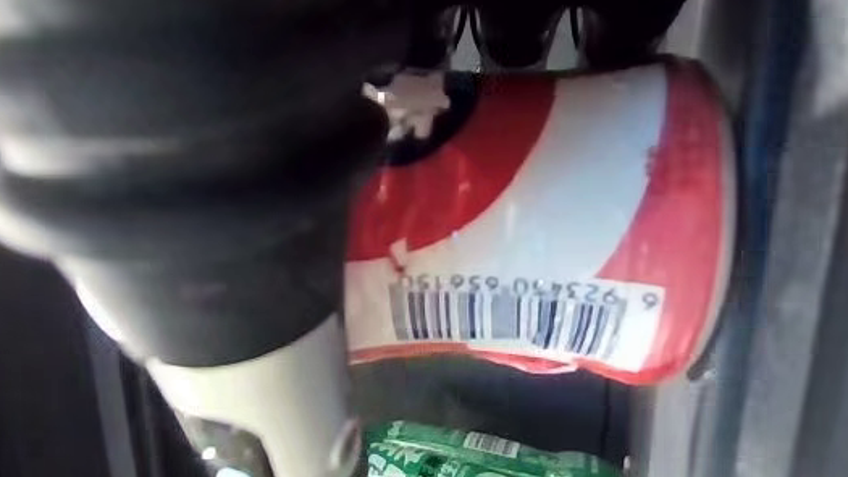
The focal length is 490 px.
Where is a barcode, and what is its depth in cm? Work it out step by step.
Position in the image: (580, 329)
Edges: (391, 312), (617, 328)
Size in the image = √((617 − 391)² + (328 − 312)²) = 227 px
True size ≈ 3.9 cm
Distance = focal length × true size / size in the image = 490 × 3.9 / 227 = 8.4 cm
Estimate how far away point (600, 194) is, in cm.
8.1
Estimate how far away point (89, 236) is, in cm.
5.3
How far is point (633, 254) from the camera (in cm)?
8.0
